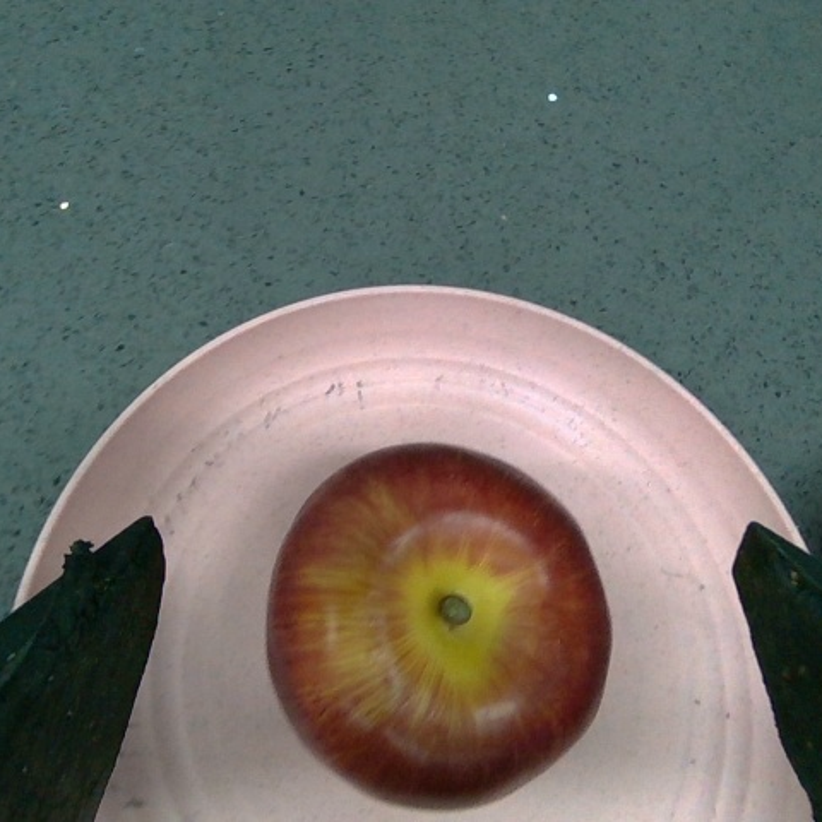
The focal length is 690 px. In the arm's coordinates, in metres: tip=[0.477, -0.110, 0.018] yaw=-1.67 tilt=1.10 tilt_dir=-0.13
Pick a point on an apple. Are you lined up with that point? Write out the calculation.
Apple: at (440, 625)
Going straight down, the gripper lands at: (414, 618)
Error right in the image ≈ 0.005 m
Error up in the image ≈ 0.000 m
Image right, in the arm's axes = (cos(yaw), sin(yaw)) = (cos(-1.67), sin(-1.67)) = (-0.099, -0.995)
Image up, in the arm's axes = (-sin(yaw), cos(yaw)) = (0.995, -0.099)
Move = error right * image right + error up * image up = 0.005 * (-0.099, -0.995) + 0.000 * (0.995, -0.099) = (0.000, -0.005) m
Goal = tip + move = (0.477, -0.110) + (0.000, -0.005) = (0.477, -0.115) m
Distance to move = sqrt(0.000^2 + (-0.005)^2) = 0.005 m
Lined up (within 0.02 m)? 0.005 < 0.02, so yes
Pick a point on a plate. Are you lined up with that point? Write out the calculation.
Plate: at (348, 394)
Going straight down, the gripper lands at: (414, 618)
Error right in the image ≈ -0.014 m
Error up in the image ≈ 0.088 m
Image right, in the arm's axes = (cos(yaw), sin(yaw)) = (cos(-1.67), sin(-1.67)) = (-0.099, -0.995)
Image up, in the arm's axes = (-sin(yaw), cos(yaw)) = (0.995, -0.099)
Move = error right * image right + error up * image up = -0.014 * (-0.099, -0.995) + 0.088 * (0.995, -0.099) = (0.089, 0.005) m
Goal = tip + move = (0.477, -0.110) + (0.089, 0.005) = (0.566, -0.105) m
Distance to move = sqrt(0.089^2 + 0.005^2) = 0.089 m
Lined up (within 0.02 m)? 0.089 >= 0.02, so no
